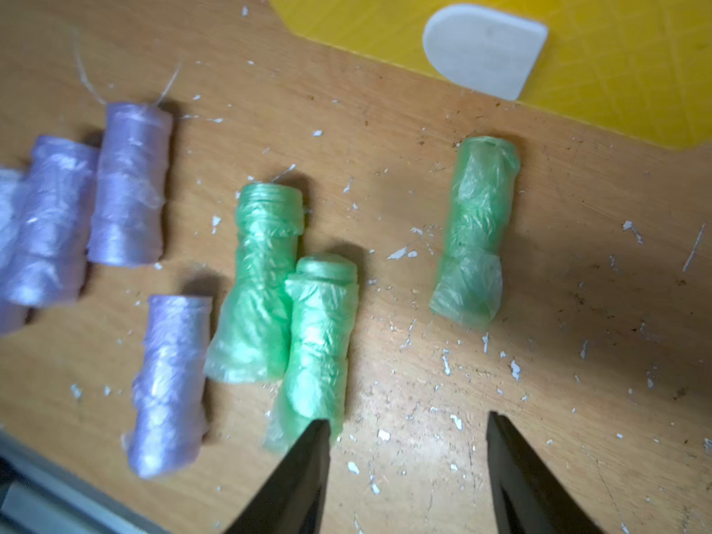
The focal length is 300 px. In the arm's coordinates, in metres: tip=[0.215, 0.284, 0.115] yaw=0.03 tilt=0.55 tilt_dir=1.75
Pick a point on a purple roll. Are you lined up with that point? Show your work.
Purple roll: at (125, 243)
Going straight down, the gripper lands at: (417, 357)
Gap right in the image: about -0.191 m
Gap up in the image: about 0.070 m
Image right, in the arm's axes = (cos(yaw), sin(yaw)) = (cos(0.03), sin(0.03)) = (1.000, 0.030)
Image up, in the arm's axes = (-sin(yaw), cos(yaw)) = (-0.030, 1.000)
Move = gap right * image right + gap up * image up = -0.191 * (1.000, 0.030) + 0.070 * (-0.030, 1.000) = (-0.193, 0.064) m
Goal = tip + move = (0.215, 0.284) + (-0.193, 0.064) = (0.022, 0.348) m
Distance to move = sqrt((-0.193)^2 + 0.064^2) = 0.203 m
Lined up (within 0.02 m)? 0.203 >= 0.02, so no
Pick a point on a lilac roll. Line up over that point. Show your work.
Lilac roll: at (170, 380)
Going straight down, the gripper lands at: (417, 357)
Gap right in the image: about -0.153 m
Gap up in the image: about -0.010 m
Image right, in the arm's axes = (cos(yaw), sin(yaw)) = (cos(0.03), sin(0.03)) = (1.000, 0.030)
Image up, in the arm's axes = (-sin(yaw), cos(yaw)) = (-0.030, 1.000)
Move = gap right * image right + gap up * image up = -0.153 * (1.000, 0.030) + (-0.010) * (-0.030, 1.000) = (-0.153, -0.015) m
Goal = tip + move = (0.215, 0.284) + (-0.153, -0.015) = (0.062, 0.269) m
Distance to move = sqrt((-0.153)^2 + (-0.015)^2) = 0.154 m
Already lined up (within 0.02 m)? 0.154 >= 0.02, so no
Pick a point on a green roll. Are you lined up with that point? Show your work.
Green roll: at (468, 284)
Going straight down, the gripper lands at: (417, 357)
Gap right in the image: about 0.030 m
Gap up in the image: about 0.045 m
Image right, in the arm's axes = (cos(yaw), sin(yaw)) = (cos(0.03), sin(0.03)) = (1.000, 0.030)
Image up, in the arm's axes = (-sin(yaw), cos(yaw)) = (-0.030, 1.000)
Move = gap right * image right + gap up * image up = 0.030 * (1.000, 0.030) + 0.045 * (-0.030, 1.000) = (0.029, 0.046) m
Goal = tip + move = (0.215, 0.284) + (0.029, 0.046) = (0.244, 0.330) m
Distance to move = sqrt(0.029^2 + 0.046^2) = 0.054 m
Lined up (within 0.02 m)? 0.054 >= 0.02, so no
